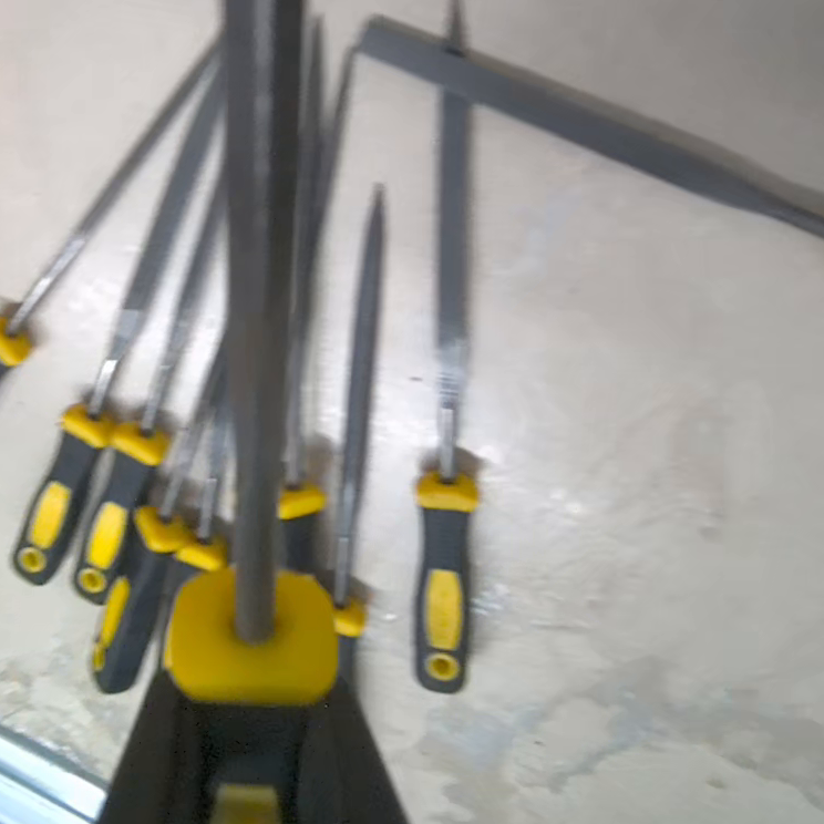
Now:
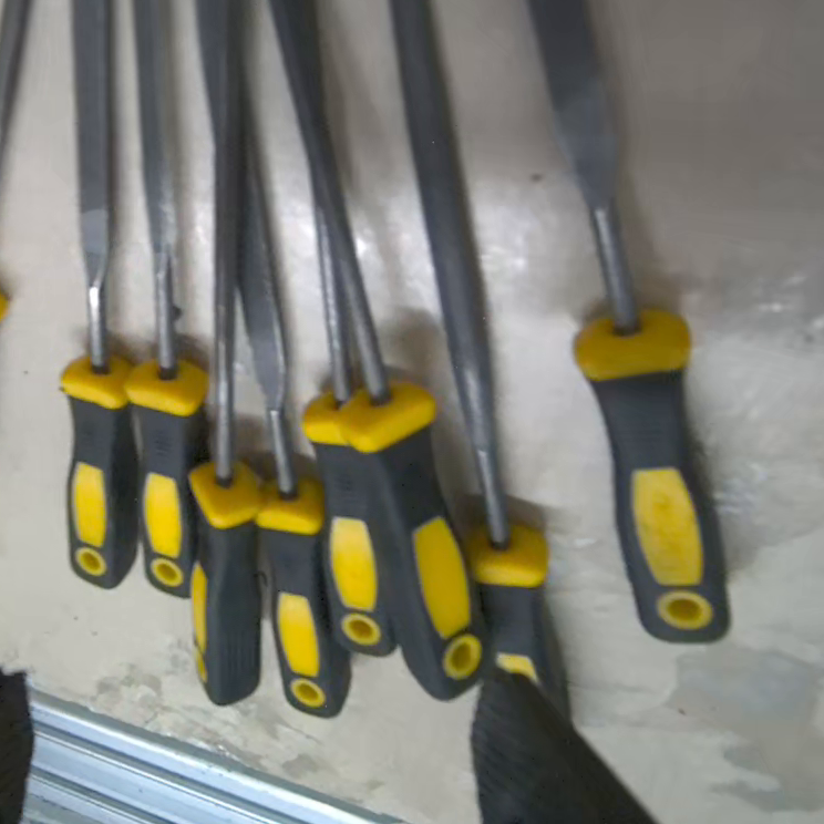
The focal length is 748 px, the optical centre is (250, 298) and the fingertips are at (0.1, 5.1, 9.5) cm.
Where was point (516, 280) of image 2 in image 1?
[389, 435]
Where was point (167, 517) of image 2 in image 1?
[109, 537]
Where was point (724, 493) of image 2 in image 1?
[479, 600]
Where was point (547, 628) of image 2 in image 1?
[354, 672]
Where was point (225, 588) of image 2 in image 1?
[139, 599]
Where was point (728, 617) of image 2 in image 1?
[466, 680]
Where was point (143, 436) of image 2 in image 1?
[110, 474]
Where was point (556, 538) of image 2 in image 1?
[373, 611]
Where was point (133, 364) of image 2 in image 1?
[118, 421]
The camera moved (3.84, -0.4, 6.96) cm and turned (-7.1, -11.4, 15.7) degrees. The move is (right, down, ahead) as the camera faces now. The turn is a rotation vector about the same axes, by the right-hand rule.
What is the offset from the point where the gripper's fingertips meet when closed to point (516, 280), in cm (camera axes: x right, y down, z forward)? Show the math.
Same point in image 1: (389, 435)
Lens distortion: small, but non-square pixels can throw off triangulation
Depth by eye ≈ 13.0 cm
Right of the camera = (x - centre x) × depth / focal length = (516 - 250) × 13.0 / 748 = 4.6 cm
Down from the camera = (y - centre y) × depth / focal length = (280 - 298) × 13.0 / 748 = -0.3 cm
From the fingertips = (right, down, depth) - fingertips = (4.6, -0.3, 13.0) - (0.1, 5.1, 9.5) = (4.5, -5.4, 3.5) cm
Would the fingertips close on that exact spot? no
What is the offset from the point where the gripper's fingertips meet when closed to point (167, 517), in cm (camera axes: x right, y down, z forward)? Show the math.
Same point in image 1: (109, 537)
Lens distortion: small
With the camera's turn undone = (109, 537) rotated by (7.1, 11.4, -15.7) degrees = (314, 445)
Disparity in x = 314 - 167 = 147 px
Pixels from centre = 314 - 250 = 64 px
Depth = (focal length × move right - pixels from centre × move ahead) / disparity = (748 × 3.84 - 64 × 6.96) / 147 = (2872.32 - 445.44) / 147 = 2426.88 / 147 = 16.5 cm
Right of the camera ≈ -1.8 cm
Down from the camera ≈ 4.5 cm
From the fingertips = (right, down, depth) - fingertips = (-1.8, 4.5, 16.5) - (0.1, 5.1, 9.5) = (-1.9, -0.6, 7.0) cm
Would the fingertips close on that exact spot? no
